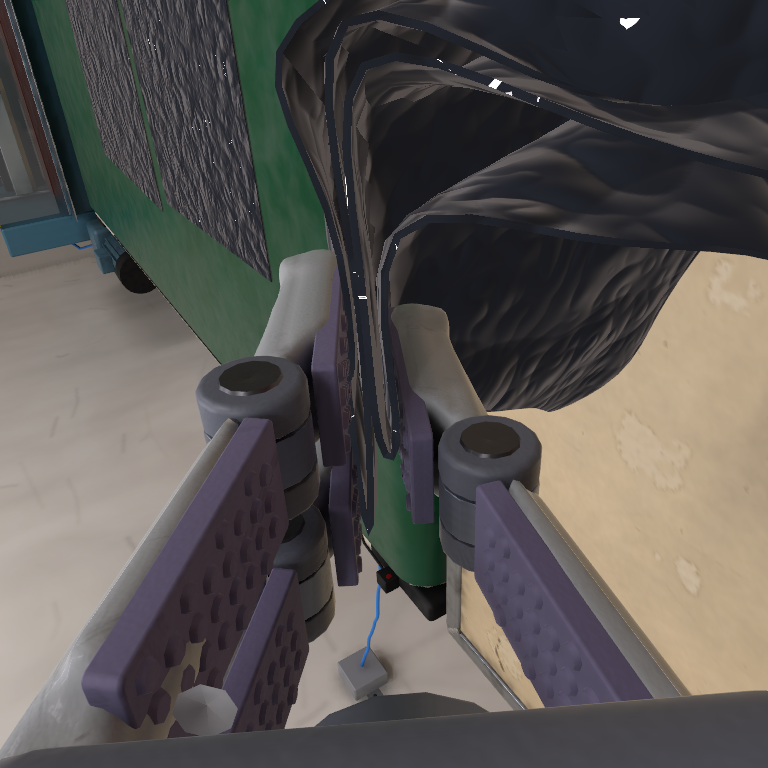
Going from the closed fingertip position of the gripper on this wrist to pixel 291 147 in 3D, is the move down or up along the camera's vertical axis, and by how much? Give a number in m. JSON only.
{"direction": "up", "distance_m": 0.254}

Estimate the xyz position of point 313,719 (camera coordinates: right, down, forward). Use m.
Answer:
(-0.144, 0.685, 1.384)

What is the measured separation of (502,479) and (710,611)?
433mm

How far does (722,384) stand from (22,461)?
2231 mm

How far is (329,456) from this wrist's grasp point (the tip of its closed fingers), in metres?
0.03

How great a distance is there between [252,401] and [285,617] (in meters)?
0.03

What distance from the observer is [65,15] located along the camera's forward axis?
1.57m

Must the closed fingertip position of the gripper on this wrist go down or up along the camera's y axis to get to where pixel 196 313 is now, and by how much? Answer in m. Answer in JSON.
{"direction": "up", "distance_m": 0.145}

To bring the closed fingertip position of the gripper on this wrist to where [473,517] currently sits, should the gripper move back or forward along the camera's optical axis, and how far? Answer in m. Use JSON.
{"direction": "back", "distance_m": 0.036}

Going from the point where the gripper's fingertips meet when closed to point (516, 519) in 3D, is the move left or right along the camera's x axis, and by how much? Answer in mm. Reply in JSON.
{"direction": "right", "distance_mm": 19}

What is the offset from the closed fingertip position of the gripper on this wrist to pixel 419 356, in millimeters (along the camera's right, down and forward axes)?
(9, -5, -12)

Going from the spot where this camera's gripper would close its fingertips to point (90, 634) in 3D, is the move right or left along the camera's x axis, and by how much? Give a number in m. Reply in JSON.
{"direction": "left", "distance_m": 0.022}

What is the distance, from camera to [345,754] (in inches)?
0.84

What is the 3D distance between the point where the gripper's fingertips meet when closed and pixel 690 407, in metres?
0.34

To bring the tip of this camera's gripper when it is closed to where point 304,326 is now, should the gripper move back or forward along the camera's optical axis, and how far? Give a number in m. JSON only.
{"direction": "back", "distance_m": 0.029}

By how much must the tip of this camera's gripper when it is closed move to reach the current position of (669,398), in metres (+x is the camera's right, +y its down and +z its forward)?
(0.180, 0.009, 0.289)

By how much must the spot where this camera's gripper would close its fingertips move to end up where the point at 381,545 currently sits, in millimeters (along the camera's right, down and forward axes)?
(-1, 211, 752)

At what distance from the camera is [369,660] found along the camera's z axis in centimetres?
144.7

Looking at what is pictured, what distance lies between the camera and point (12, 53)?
2223 millimetres

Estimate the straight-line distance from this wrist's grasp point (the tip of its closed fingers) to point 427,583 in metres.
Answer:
0.76
